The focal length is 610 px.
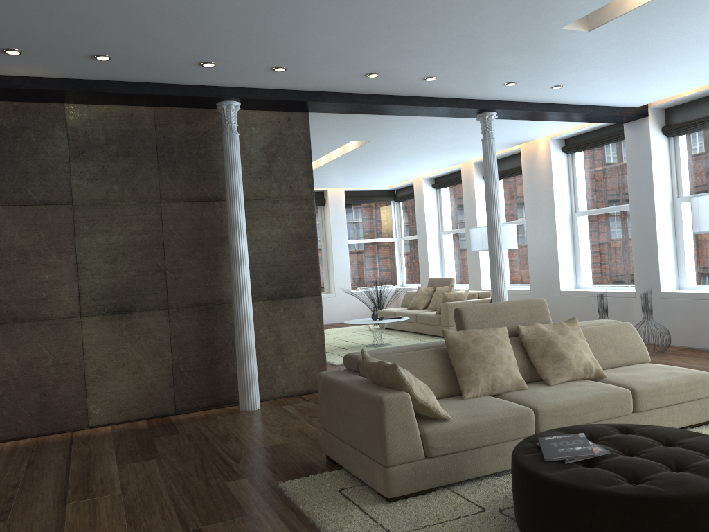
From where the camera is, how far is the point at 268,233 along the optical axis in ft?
20.2

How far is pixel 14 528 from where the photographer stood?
3.33 m

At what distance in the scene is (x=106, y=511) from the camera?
11.4 feet

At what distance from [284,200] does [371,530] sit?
3.90 m

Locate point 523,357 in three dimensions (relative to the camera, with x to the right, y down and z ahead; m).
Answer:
(1.19, 0.64, 4.31)

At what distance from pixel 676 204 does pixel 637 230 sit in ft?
1.80

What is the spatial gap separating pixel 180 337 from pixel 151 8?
3.02 metres

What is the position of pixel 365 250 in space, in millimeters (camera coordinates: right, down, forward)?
(252, -366, 14407)

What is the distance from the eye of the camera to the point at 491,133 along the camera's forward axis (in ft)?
22.8

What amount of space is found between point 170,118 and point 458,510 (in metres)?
4.41

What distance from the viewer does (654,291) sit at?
7.82m

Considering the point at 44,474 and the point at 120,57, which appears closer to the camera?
the point at 44,474

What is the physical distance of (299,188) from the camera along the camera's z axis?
6311mm

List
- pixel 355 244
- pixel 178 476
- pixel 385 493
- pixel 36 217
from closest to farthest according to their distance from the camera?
pixel 385 493 → pixel 178 476 → pixel 36 217 → pixel 355 244

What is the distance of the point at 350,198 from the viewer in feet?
46.4

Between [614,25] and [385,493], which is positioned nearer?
[385,493]

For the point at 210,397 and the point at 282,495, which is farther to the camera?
the point at 210,397

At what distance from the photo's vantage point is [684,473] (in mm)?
2493

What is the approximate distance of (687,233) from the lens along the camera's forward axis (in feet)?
25.3

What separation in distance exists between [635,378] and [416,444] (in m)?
1.80

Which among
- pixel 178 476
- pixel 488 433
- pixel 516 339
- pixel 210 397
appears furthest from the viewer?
pixel 210 397

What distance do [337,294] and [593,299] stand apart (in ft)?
20.5

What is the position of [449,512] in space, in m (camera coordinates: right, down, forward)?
(0.47, 1.24, 3.08)
